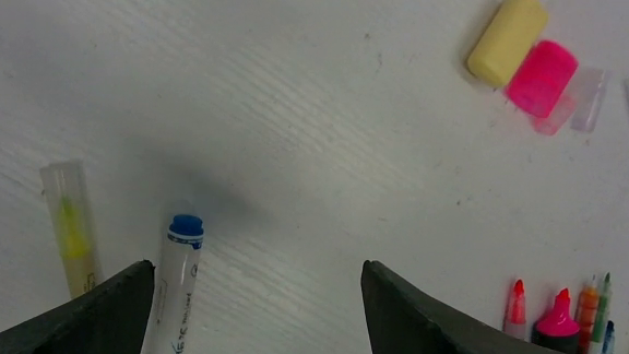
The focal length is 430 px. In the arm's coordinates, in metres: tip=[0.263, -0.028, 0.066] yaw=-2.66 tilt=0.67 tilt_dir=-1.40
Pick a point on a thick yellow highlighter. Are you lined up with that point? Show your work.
Thick yellow highlighter: at (62, 177)
Where the gripper would land, going straight down: (239, 228)
Gap right in the picture ≈ -0.075 m
Gap up in the picture ≈ 0.027 m
Picture right, in the arm's axes = (cos(yaw), sin(yaw)) = (cos(-2.66), sin(-2.66)) = (-0.886, -0.463)
Picture up, in the arm's axes = (-sin(yaw), cos(yaw)) = (0.463, -0.886)
Move = gap right × picture right + gap up × picture up = -0.075 × (-0.886, -0.463) + 0.027 × (0.463, -0.886) = (0.079, 0.011) m
New position = tip + move = (0.263, -0.028) + (0.079, 0.011) = (0.342, -0.017) m
Length of the move = √(0.079² + 0.011²) = 0.080 m
Lined up (within 0.02 m)? 0.080 ≥ 0.02, so no
